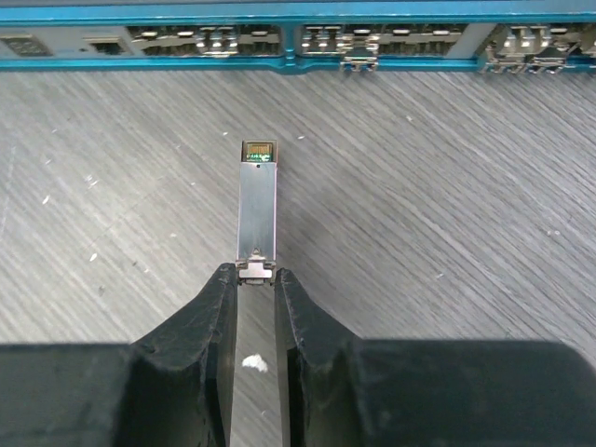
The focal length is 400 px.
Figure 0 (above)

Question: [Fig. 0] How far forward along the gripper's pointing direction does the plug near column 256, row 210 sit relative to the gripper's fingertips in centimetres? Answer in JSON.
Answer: {"value_cm": 1.5}

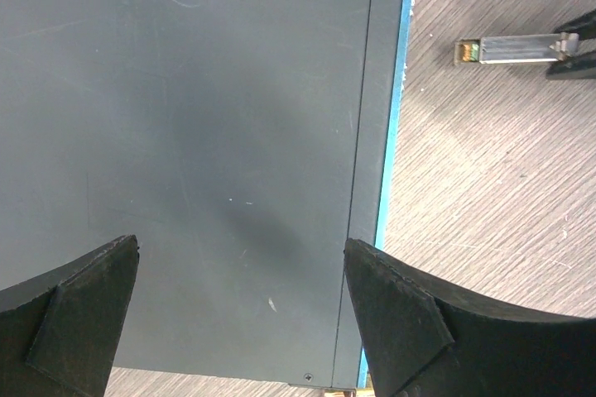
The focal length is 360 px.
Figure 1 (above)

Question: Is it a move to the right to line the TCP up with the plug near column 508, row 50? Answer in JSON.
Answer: {"value": true}

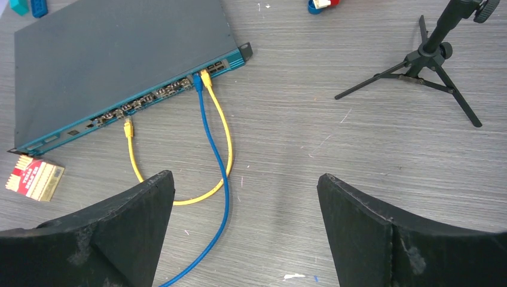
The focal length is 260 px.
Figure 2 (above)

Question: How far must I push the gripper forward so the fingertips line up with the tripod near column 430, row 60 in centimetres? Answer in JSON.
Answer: {"value_cm": 20.5}

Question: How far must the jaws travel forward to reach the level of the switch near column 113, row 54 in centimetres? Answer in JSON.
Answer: {"value_cm": 35.3}

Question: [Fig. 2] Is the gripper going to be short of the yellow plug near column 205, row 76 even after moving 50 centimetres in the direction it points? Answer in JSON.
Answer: {"value": false}

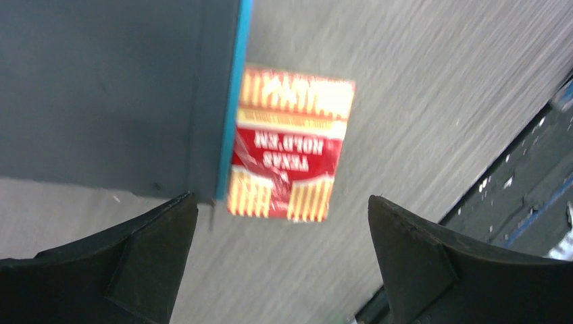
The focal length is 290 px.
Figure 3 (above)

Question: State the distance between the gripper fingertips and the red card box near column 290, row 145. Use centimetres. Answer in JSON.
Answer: {"value_cm": 3.8}

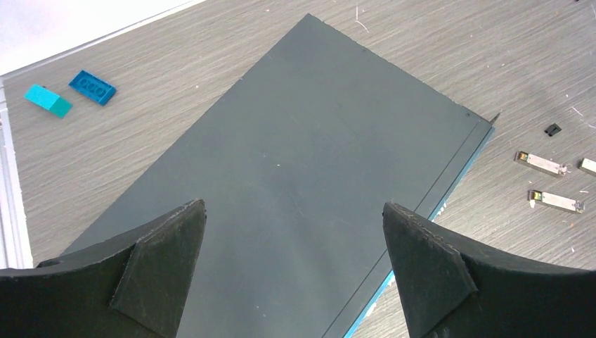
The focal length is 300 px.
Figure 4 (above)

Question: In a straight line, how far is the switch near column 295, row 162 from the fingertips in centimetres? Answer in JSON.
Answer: {"value_cm": 20.5}

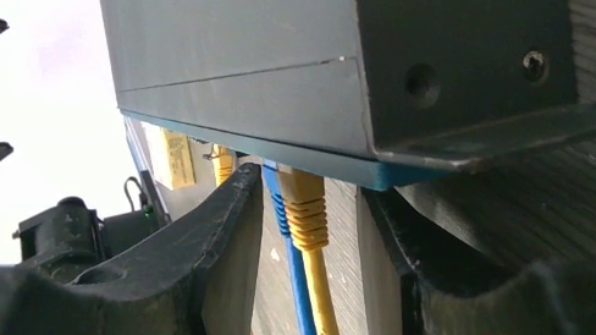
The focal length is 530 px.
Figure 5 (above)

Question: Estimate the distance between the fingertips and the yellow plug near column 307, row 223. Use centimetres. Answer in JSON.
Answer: {"value_cm": 1.4}

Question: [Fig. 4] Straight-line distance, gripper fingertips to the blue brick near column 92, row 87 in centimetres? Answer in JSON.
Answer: {"value_cm": 44.4}

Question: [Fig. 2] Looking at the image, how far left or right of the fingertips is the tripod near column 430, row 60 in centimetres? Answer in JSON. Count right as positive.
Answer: {"right_cm": 22.9}

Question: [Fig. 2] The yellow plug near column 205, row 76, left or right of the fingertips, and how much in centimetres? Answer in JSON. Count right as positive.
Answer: {"right_cm": -6.9}

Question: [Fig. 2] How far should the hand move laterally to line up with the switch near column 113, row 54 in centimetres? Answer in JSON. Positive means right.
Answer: {"right_cm": -24.7}

